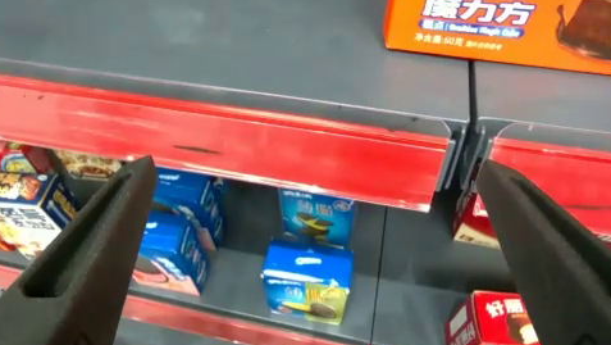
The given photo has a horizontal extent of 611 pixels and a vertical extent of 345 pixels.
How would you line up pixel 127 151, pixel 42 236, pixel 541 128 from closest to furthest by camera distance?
1. pixel 541 128
2. pixel 127 151
3. pixel 42 236

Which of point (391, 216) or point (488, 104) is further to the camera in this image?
point (391, 216)

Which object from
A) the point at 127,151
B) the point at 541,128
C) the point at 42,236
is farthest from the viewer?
the point at 42,236

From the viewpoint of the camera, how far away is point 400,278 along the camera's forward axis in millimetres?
596

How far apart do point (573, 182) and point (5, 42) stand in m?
0.322

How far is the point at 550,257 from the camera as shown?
0.091 meters

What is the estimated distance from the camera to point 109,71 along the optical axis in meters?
0.228

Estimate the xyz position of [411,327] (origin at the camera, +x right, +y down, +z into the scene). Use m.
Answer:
(0.141, 0.207, 0.558)

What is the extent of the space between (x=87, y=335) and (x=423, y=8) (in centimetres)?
19.7

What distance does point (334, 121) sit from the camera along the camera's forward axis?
20.8 cm

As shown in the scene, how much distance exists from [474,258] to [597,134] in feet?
1.496

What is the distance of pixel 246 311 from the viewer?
0.567 metres

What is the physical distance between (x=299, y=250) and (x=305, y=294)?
0.179 feet

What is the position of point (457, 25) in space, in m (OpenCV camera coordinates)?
(0.075, -0.073, 0.211)

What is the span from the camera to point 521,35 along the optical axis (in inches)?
8.25

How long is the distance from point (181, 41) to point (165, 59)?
0.017 m

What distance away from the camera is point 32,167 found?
25.12 inches

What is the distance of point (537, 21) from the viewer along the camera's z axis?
20.3 centimetres

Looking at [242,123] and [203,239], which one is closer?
[242,123]

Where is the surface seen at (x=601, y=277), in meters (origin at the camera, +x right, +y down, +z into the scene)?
(0.059, 0.021, 0.085)

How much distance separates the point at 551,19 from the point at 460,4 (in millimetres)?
42

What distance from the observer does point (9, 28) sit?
25.7cm

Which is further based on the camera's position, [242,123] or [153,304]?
[153,304]
